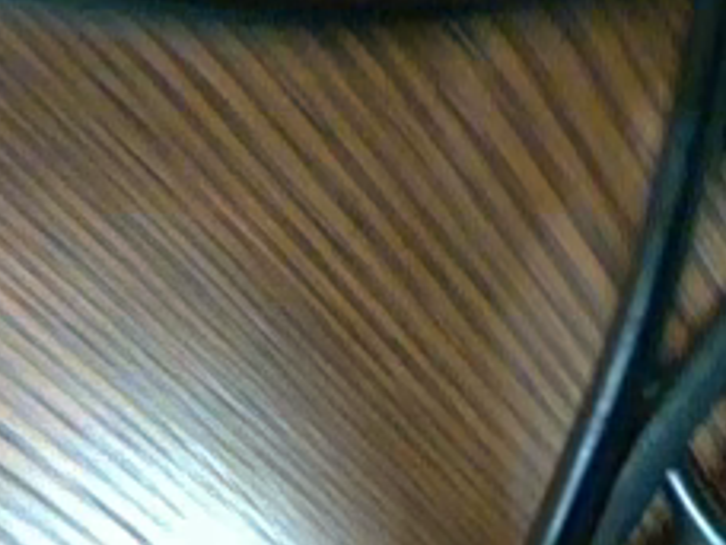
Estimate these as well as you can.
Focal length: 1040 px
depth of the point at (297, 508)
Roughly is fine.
8 cm.

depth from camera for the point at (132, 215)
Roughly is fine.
7 cm.

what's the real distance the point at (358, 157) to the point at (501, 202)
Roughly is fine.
1 cm.

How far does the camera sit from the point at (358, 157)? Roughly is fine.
7 cm.

